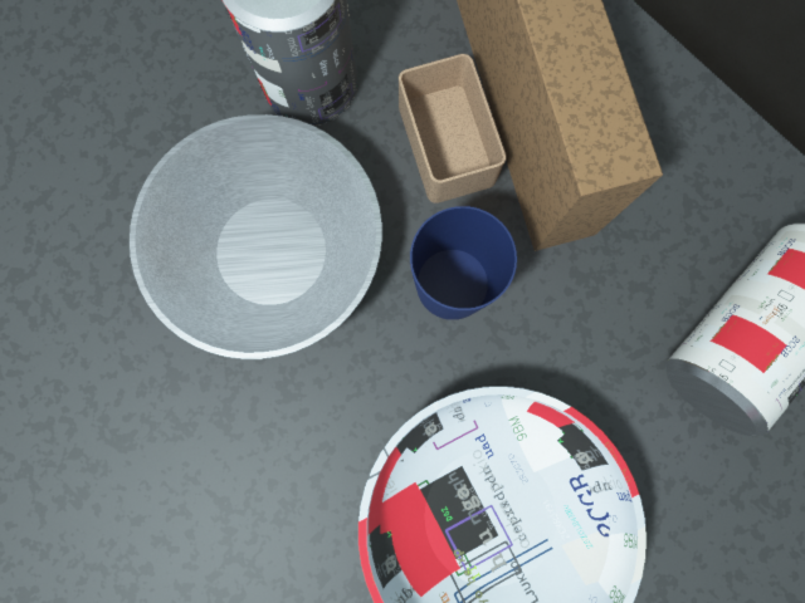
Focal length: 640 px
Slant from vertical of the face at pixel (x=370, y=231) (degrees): 31
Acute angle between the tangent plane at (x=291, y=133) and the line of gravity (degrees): 29
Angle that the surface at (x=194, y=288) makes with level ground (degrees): 49
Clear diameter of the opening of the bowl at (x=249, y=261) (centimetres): 14.4
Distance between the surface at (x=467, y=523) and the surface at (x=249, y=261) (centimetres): 22.0
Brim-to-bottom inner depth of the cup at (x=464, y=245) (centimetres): 7.5
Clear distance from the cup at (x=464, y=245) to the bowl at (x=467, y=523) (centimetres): 4.4
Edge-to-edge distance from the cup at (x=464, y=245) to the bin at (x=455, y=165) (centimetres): 3.0
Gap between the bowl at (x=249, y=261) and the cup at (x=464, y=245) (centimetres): 2.0
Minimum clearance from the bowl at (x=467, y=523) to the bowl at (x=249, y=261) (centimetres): 6.8
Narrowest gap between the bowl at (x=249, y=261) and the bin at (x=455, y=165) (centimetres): 3.8
